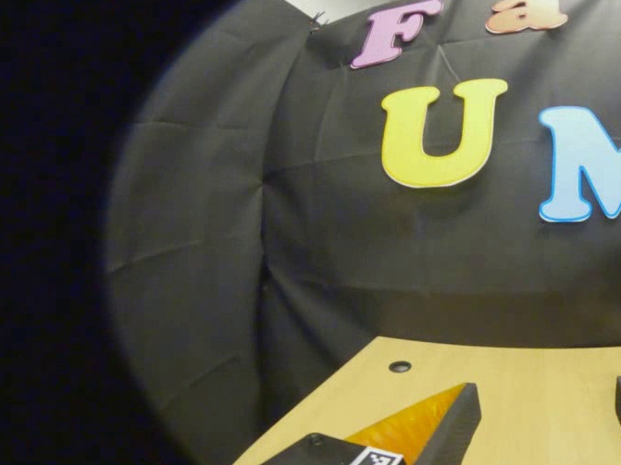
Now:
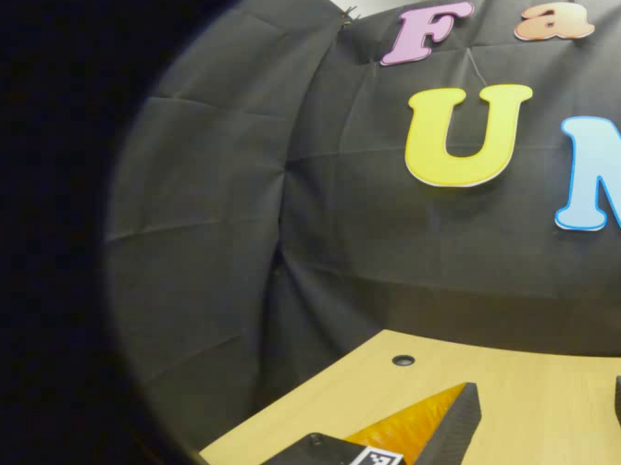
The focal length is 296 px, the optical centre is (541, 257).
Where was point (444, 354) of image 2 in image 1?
[440, 357]
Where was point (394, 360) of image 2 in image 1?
[391, 366]
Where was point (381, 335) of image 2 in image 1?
[376, 342]
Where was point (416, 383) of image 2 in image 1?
[415, 387]
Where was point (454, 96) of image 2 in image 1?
[428, 95]
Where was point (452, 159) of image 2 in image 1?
[430, 159]
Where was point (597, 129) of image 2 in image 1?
[576, 119]
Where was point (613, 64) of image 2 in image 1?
[588, 53]
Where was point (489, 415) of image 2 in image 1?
[489, 415]
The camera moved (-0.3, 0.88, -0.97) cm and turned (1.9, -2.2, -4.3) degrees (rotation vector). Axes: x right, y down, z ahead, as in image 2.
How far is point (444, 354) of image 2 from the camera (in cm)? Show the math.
Same point in image 1: (440, 357)
Lens distortion: too large to triangulate
Estimated depth ≈ 67.4 cm
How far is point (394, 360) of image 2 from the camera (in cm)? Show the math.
Same point in image 1: (391, 366)
Lens distortion: too large to triangulate
Estimated depth ≈ 60.8 cm
